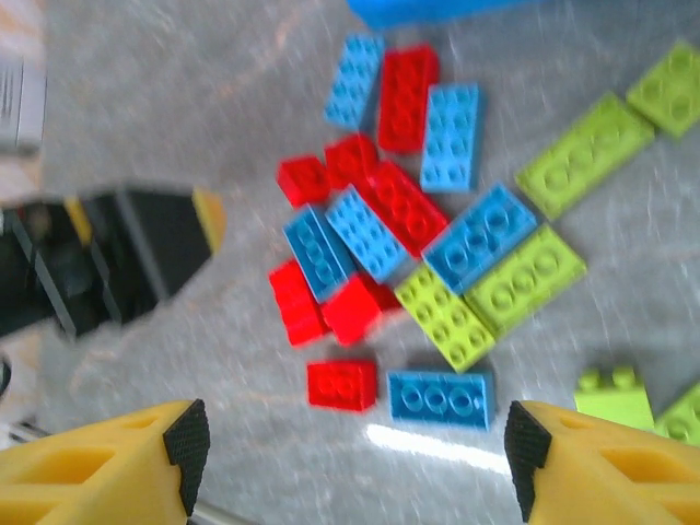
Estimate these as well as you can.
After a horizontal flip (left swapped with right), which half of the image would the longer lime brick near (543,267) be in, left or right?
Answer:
left
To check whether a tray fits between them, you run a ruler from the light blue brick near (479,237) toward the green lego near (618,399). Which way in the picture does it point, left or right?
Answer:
right
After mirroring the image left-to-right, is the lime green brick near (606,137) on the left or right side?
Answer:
left
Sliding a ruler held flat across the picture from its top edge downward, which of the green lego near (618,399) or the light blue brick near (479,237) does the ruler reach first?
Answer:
the light blue brick
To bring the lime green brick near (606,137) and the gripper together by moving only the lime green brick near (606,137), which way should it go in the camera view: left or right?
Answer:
left
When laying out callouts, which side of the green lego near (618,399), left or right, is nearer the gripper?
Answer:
left
